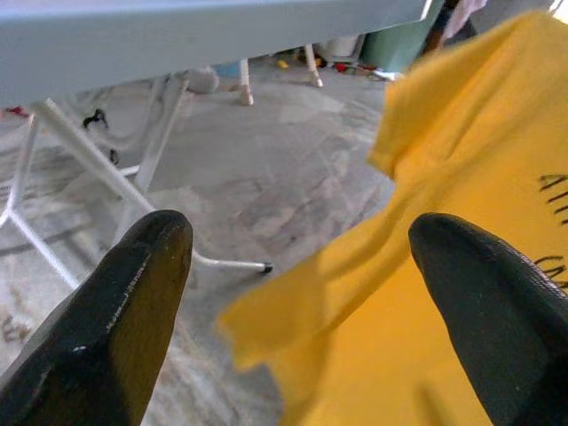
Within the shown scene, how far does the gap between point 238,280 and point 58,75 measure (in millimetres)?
780

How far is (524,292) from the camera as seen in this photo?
0.211 feet

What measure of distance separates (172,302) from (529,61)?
306mm

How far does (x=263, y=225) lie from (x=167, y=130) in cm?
56.4

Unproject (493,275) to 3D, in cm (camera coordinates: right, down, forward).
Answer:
(4.0, 1.2, 7.0)

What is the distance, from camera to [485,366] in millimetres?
73

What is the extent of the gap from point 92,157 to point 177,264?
452 millimetres

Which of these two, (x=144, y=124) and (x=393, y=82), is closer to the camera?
(x=393, y=82)

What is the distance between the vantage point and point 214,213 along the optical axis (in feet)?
3.52

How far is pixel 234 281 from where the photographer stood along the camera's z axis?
36.39 inches

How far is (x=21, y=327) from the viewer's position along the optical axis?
2.417 feet

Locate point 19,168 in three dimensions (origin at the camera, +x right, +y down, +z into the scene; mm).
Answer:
(-554, -91, 732)

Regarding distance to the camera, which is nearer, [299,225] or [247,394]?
[247,394]

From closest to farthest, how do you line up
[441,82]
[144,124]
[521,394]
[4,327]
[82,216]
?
1. [521,394]
2. [441,82]
3. [144,124]
4. [4,327]
5. [82,216]

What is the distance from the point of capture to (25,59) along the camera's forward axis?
175 mm

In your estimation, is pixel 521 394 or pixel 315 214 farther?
pixel 315 214

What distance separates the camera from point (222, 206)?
1.10 meters

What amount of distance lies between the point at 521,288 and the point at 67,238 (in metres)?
1.03

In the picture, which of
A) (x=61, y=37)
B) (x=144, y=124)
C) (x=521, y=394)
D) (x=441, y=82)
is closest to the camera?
(x=521, y=394)

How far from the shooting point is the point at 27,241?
87.0cm

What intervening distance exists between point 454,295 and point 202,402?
0.76 m

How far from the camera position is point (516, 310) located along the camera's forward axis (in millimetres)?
64

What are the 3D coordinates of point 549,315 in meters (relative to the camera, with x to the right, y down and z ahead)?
(0.043, 0.017, 0.059)
